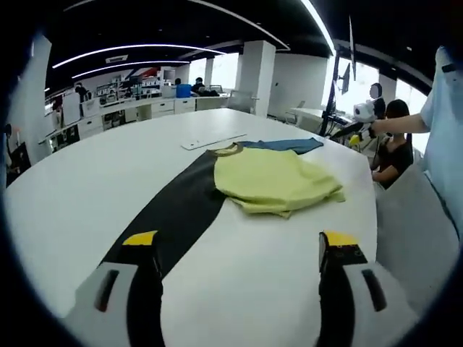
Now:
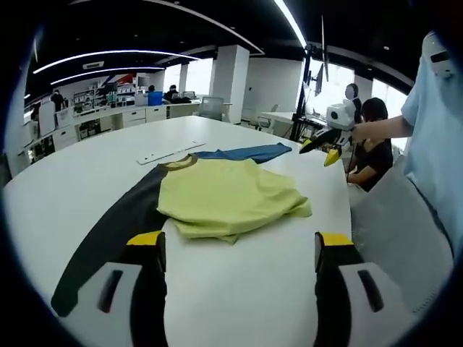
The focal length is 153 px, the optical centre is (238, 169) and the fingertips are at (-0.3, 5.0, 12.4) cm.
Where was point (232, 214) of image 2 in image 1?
[285, 194]
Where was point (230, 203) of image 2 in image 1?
[280, 186]
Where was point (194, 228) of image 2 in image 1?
[254, 204]
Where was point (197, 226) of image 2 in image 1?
[256, 203]
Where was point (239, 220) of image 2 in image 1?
[292, 198]
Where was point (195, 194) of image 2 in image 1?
[248, 177]
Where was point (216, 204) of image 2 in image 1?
[269, 186]
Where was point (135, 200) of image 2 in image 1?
[191, 180]
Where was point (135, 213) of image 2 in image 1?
[193, 192]
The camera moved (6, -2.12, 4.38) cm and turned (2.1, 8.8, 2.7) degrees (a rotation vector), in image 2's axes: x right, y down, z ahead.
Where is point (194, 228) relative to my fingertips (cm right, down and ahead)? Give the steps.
Same point in image 1: (254, 204)
Lens distortion: too large to triangulate
Depth ≈ 22.2 cm
Right of the camera ≈ -6.9 cm
Down from the camera ≈ 9.3 cm
From the fingertips = (right, down, depth) − fingertips = (-6.9, 9.3, 22.2) − (-0.3, 5.0, 12.4) = (-6.6, 4.3, 9.8) cm
Would closing now pinch that exact spot? no
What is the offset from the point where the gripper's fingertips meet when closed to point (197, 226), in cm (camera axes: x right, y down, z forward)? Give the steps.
Same point in image 1: (256, 203)
Lens distortion: too large to triangulate
Depth ≈ 22.5 cm
Right of the camera ≈ -6.6 cm
Down from the camera ≈ 9.1 cm
From the fingertips = (right, down, depth) − fingertips = (-6.6, 9.1, 22.5) − (-0.3, 5.0, 12.4) = (-6.3, 4.1, 10.1) cm
Would closing now pinch that exact spot? no
